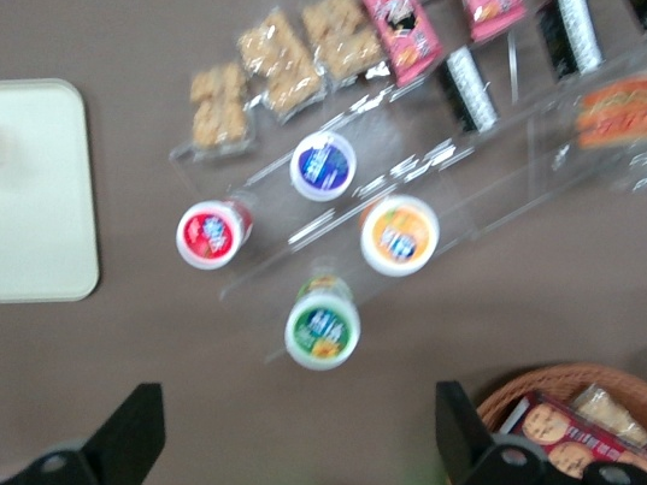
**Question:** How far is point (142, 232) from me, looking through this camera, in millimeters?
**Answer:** around 579 mm

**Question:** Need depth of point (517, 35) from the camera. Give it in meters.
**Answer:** around 0.531 m

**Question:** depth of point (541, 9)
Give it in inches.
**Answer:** around 16.8 in

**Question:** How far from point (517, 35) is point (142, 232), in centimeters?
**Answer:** around 51.1 cm

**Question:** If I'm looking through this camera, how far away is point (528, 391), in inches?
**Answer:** around 21.2 in

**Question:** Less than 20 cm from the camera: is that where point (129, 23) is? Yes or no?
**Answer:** no

